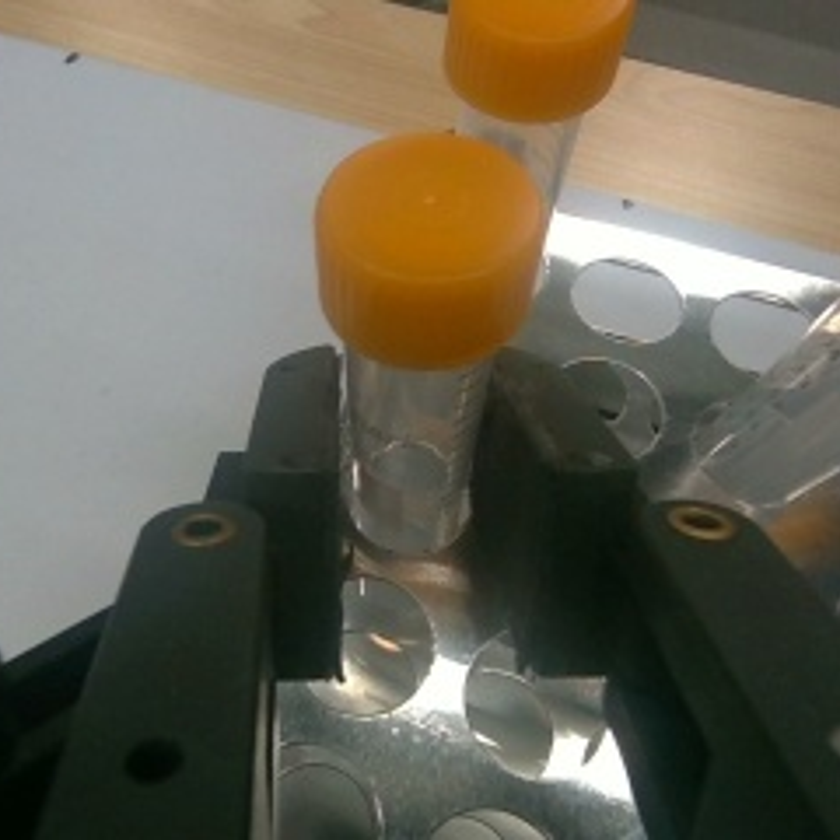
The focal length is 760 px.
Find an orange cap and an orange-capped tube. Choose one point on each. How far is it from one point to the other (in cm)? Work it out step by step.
Orange cap: pixel (530, 47), depth ≈ 8.2 cm
Orange-capped tube: pixel (428, 225), depth ≈ 5.6 cm
Gap across the image ≈ 2.9 cm
Depth gap = 8.2 - 5.6 = 2.6 cm
Total distance = sqrt(gap across the image^2 + depth gap^2) = sqrt(2.9^2 + 2.6^2) = 3.9 cm
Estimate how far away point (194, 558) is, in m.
0.071
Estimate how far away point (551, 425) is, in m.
0.082
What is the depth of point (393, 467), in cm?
8.6
